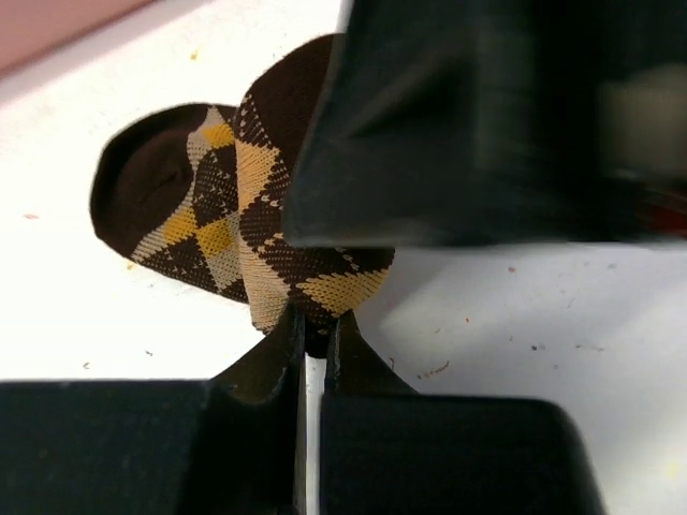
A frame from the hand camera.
When you look at this picture and think about how far things are from the camera, which would you say is nearer, the surface at column 173, row 204 or the surface at column 53, row 81? Reply in plain English. Answer: The surface at column 173, row 204, it seems.
Compare the depth of the surface at column 259, row 214 and the surface at column 164, row 357; which is closer to the camera? Reply in plain English. Answer: The surface at column 259, row 214 is closer.
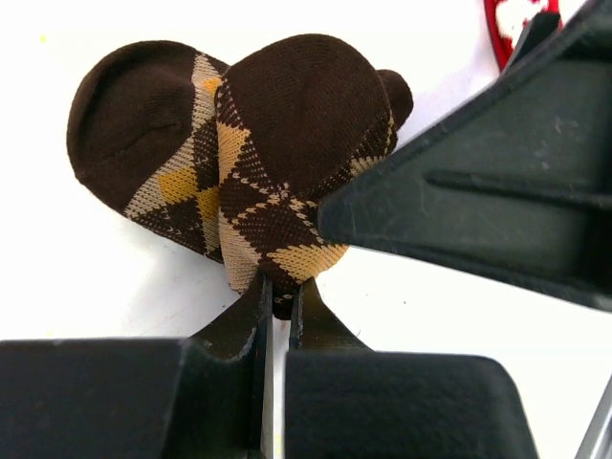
When you look at this picture and think about how far things are from the camera, which would you say is nearer, the surface at column 75, row 261 or the surface at column 296, row 383? Reply in plain English. Answer: The surface at column 296, row 383, it seems.
Compare the depth of the surface at column 461, row 338 and the surface at column 108, row 379; which is closer to the camera? Reply in plain English. Answer: The surface at column 108, row 379 is closer.
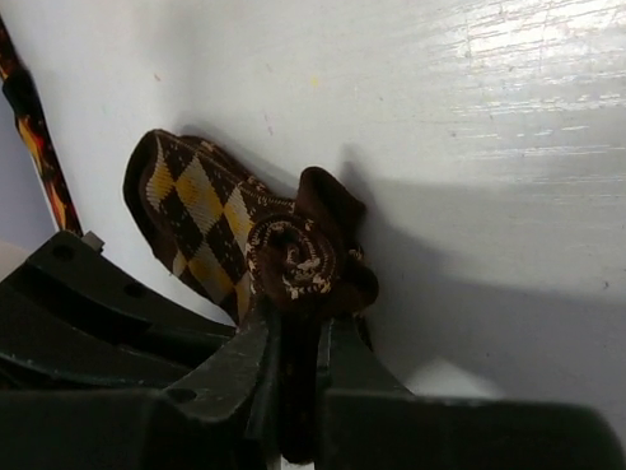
When you look at this picture and think about how far things are from the camera, which would you say is nearer, the surface at column 101, row 45 or the surface at column 503, row 21? Reply in plain English. Answer: The surface at column 503, row 21, it seems.
Compare the depth of the surface at column 188, row 204 and the surface at column 304, row 94; which is closer to the camera? Reply in plain English. Answer: The surface at column 304, row 94 is closer.
